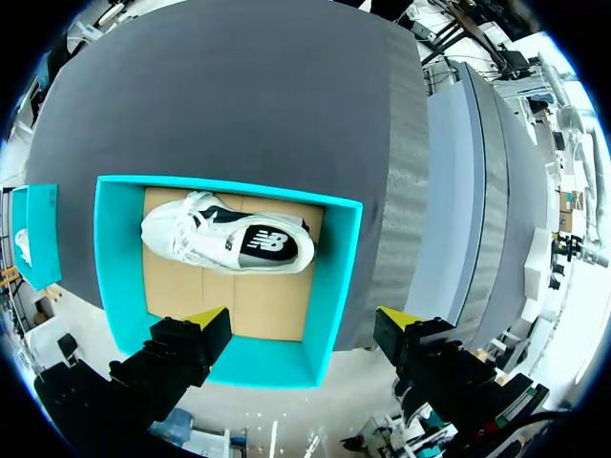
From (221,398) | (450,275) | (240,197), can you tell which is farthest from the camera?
(221,398)

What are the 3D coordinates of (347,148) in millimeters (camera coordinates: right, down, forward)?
(82, -163, 355)

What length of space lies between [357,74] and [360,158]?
21.1 cm

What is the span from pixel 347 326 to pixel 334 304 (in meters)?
0.203

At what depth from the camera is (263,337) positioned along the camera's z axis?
37.4 cm

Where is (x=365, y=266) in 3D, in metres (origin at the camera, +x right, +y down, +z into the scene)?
(0.125, 0.067, 0.398)

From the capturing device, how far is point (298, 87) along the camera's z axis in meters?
0.322

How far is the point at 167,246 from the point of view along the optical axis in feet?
0.828

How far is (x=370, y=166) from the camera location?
1.208 ft

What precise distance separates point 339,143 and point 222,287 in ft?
1.147

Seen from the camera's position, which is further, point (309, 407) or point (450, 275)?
point (309, 407)

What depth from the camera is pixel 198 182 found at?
195 mm

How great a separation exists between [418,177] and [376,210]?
0.142m

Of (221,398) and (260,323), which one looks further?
(221,398)

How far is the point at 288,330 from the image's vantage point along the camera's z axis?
1.254 feet

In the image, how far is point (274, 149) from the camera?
0.334 meters

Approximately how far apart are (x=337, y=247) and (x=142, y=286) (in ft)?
1.304

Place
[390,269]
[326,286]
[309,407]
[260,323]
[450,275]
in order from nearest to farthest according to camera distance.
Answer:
1. [326,286]
2. [260,323]
3. [390,269]
4. [450,275]
5. [309,407]

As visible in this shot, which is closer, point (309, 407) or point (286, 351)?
point (286, 351)

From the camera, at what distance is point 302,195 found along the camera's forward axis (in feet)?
0.707

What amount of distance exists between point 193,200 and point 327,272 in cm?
22.3

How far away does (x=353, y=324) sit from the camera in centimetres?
41.6

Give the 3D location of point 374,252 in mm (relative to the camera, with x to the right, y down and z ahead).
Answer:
(145, 38, 397)
